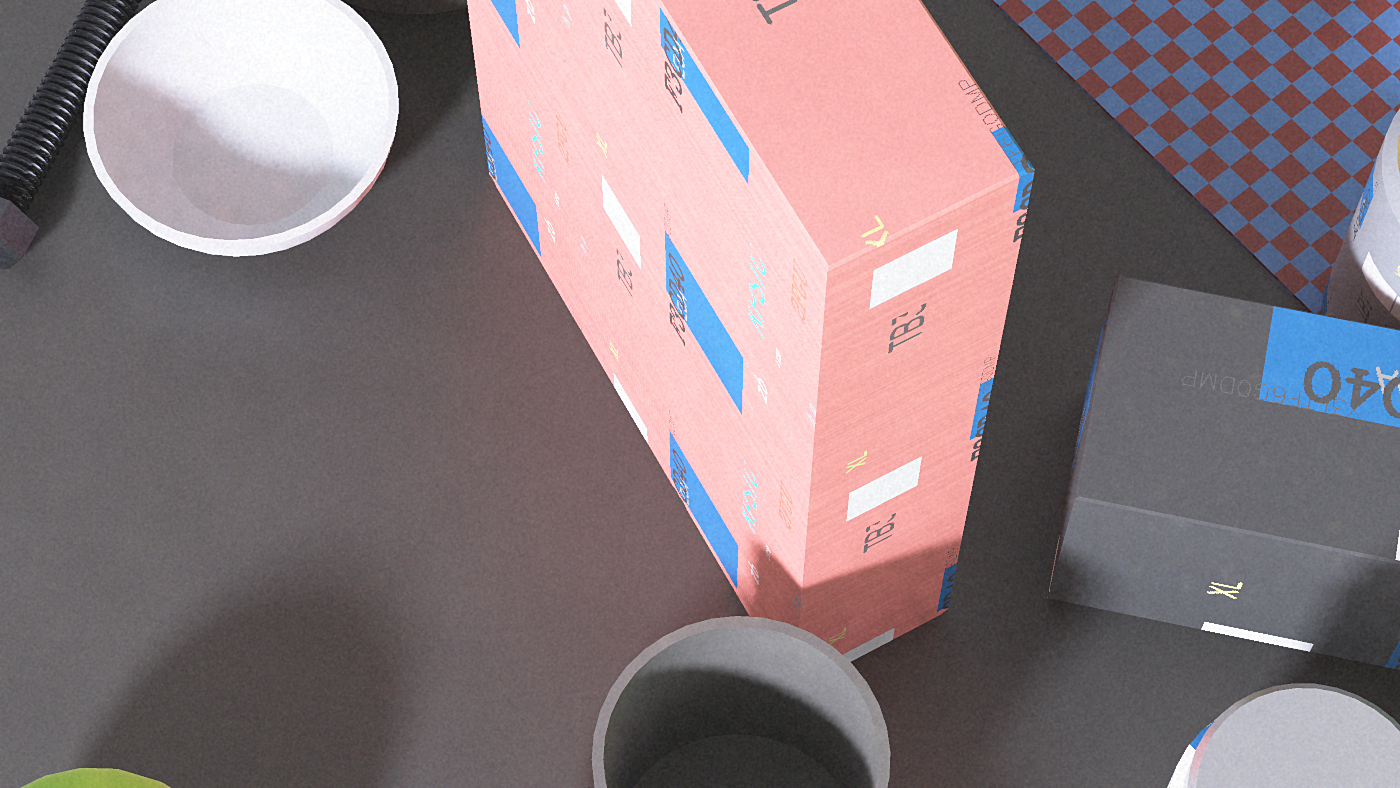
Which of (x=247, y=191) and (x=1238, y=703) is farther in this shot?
(x=247, y=191)

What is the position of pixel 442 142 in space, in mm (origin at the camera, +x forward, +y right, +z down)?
(1008, -82, -80)

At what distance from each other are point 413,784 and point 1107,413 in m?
0.227

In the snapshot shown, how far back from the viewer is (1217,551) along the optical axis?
2.895 feet

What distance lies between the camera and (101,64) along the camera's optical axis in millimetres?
982

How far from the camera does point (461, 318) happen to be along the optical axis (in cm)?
98.2

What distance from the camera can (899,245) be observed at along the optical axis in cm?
69.0

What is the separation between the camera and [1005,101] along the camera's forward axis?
3.326ft

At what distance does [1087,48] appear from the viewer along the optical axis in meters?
1.020

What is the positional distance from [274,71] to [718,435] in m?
0.234

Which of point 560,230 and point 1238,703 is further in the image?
point 560,230

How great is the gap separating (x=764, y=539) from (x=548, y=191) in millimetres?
130

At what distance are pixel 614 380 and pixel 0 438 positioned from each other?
7.39 inches

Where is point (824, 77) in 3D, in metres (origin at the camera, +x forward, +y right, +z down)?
(0.702, 0.028, -0.070)

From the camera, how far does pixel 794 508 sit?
818 mm

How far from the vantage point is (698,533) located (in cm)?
95.2

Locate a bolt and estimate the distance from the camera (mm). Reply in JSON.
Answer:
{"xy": [52, 119], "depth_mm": 991}

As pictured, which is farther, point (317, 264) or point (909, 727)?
point (317, 264)
